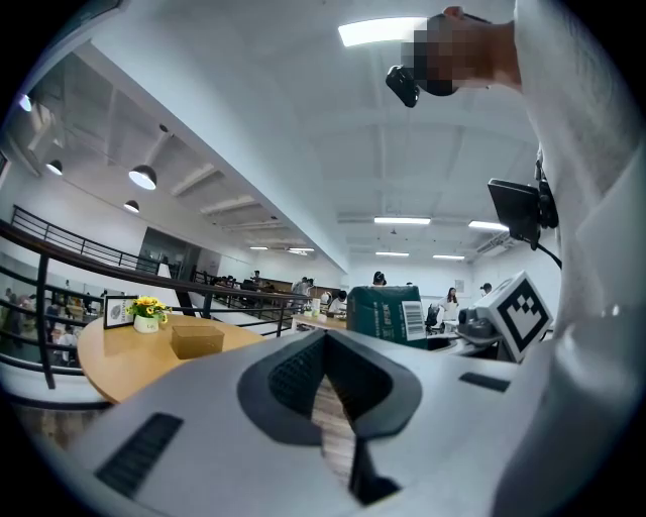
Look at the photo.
est. distance the packet at (390, 313) to the spot at pixel (366, 253)	6.2 meters
